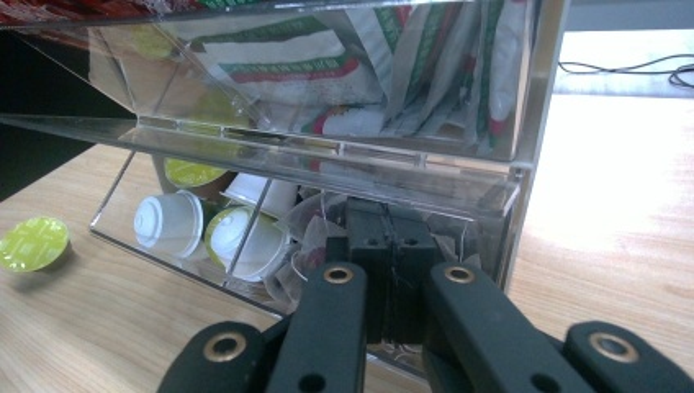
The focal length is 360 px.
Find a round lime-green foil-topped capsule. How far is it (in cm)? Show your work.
Position in the image: (35, 243)
Endpoints: (34, 218), (34, 271)
Size in pixels = 271 - 218 = 53 px
True size ~ 5.0 cm
Distance = focal length * true size / size in pixels = 360 * 5.0 / 53 = 34.0 cm
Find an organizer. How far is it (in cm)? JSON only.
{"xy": [369, 100], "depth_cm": 14.8}
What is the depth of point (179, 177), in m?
0.232
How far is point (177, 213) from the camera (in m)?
0.254
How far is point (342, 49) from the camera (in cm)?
12.6
